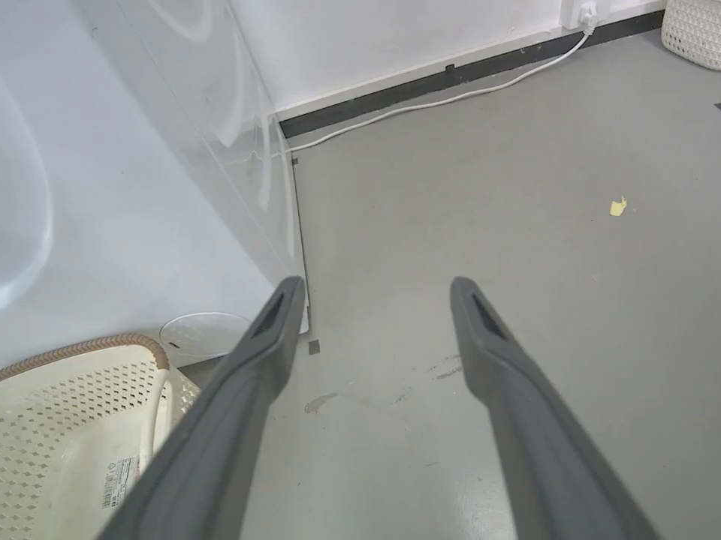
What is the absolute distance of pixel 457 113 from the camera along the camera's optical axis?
0.776 m

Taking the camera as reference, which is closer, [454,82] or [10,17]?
[10,17]

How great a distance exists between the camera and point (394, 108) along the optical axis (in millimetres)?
828

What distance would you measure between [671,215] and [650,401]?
0.982 feet

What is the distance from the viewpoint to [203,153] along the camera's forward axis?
12.46 inches

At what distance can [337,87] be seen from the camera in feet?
2.620

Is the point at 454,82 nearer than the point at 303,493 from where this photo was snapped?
No

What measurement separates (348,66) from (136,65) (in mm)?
614

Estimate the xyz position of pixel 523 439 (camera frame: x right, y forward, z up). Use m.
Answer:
(0.030, 0.067, -0.031)

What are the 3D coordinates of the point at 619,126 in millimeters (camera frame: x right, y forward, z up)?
(478, 658, 267)

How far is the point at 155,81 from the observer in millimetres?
262

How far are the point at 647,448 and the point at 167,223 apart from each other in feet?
1.740

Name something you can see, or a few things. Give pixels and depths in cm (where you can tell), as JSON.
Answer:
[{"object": "small yellow scrap", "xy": [618, 206], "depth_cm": 56.2}, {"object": "washing machine", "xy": [75, 187], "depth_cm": 27.5}, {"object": "white cable", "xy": [444, 102]}]

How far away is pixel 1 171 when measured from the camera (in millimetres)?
274

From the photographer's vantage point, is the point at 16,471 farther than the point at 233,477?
Yes

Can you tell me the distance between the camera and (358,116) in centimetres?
84.4

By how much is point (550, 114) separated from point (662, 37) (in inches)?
14.21

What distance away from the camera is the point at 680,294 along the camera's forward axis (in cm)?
46.4
